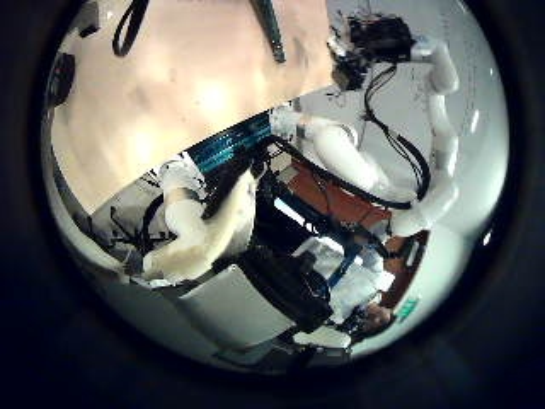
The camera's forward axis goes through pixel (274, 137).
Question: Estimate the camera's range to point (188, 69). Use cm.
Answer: 24.7 centimetres

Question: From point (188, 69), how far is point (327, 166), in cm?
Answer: 41.7 centimetres

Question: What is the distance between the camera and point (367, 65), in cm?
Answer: 23.5 centimetres

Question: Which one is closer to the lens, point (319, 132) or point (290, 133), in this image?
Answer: Point (319, 132)

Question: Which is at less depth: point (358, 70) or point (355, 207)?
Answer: Point (358, 70)

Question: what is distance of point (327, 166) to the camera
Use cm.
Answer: 30.5 centimetres

